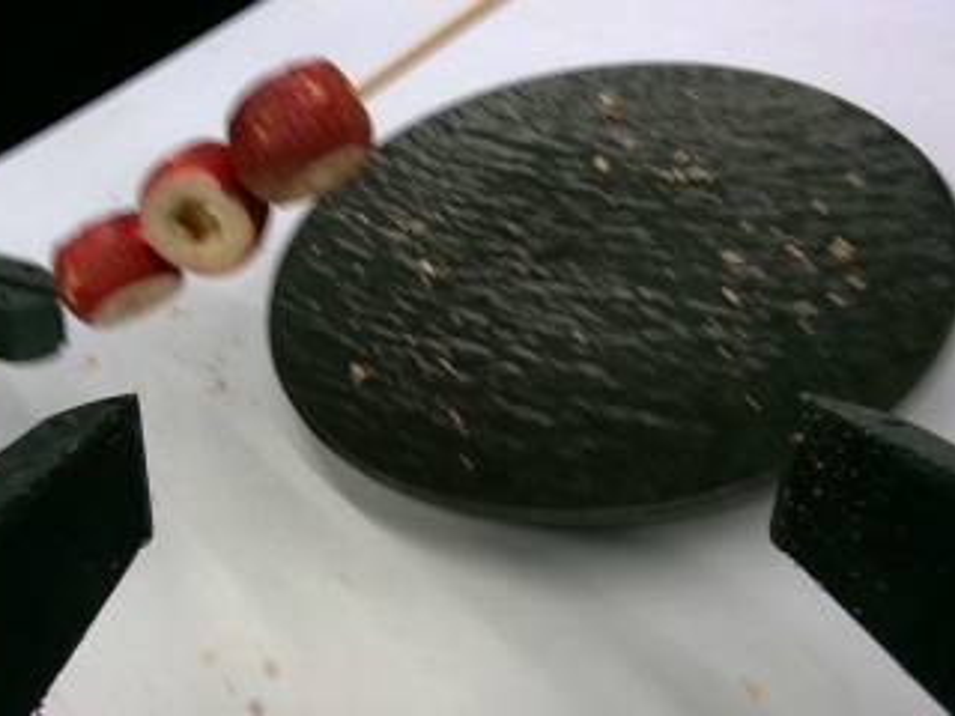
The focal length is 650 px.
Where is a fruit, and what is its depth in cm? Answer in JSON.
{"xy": [201, 207], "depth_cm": 14.7}
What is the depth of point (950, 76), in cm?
24.1
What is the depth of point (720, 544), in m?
0.158
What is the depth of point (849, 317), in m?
0.169
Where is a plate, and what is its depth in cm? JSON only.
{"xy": [661, 252], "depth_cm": 21.2}
